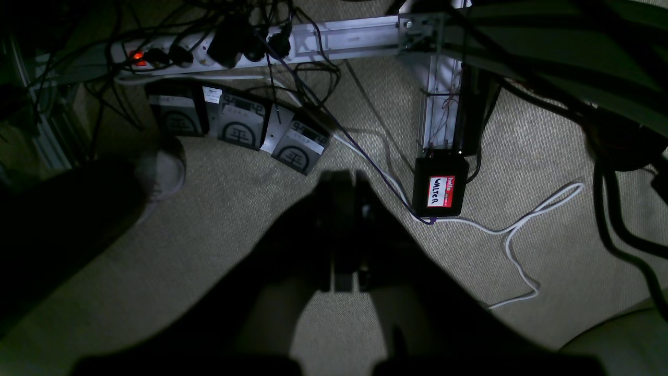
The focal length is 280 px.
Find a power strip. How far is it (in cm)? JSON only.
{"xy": [209, 49], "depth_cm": 41.2}
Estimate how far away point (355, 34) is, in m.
0.456
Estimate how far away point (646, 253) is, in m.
0.758
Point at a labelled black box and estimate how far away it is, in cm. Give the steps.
Pixel: (440, 188)
Opposite edges: (438, 217), (443, 153)
Apparent span = sqrt((443 - 438)^2 + (217 - 153)^2) = 64 px
True span: about 13.1 cm
Distance = focal length * true span / apparent span = 280 * 13.1 / 64 = 57.3 cm
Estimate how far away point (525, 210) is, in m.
0.704
